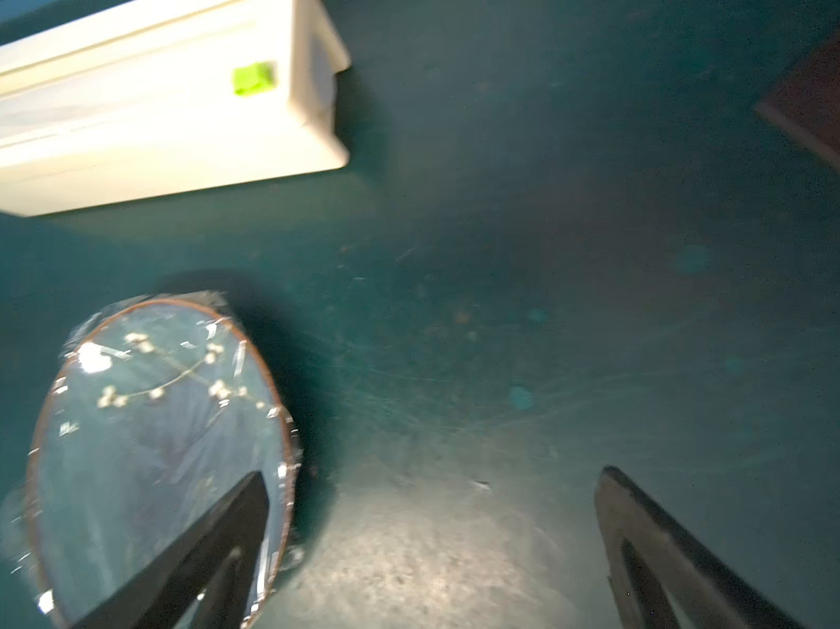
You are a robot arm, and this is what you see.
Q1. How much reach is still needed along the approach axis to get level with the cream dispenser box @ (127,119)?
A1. 18.4 centimetres more.

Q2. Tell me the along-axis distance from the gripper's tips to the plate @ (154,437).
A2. The plate @ (154,437): 12.7 centimetres.

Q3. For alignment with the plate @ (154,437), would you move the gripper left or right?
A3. It's left for the plate @ (154,437).

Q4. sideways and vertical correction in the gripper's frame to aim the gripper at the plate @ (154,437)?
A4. It's 19.8 centimetres left and 10.9 centimetres down.

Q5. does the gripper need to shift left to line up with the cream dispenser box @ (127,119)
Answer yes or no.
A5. yes

